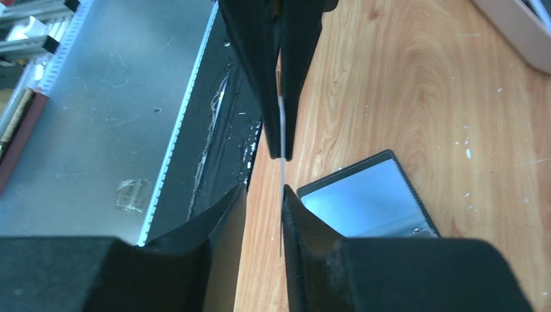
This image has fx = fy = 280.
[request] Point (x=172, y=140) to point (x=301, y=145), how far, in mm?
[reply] 179
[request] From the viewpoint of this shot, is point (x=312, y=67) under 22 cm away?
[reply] No
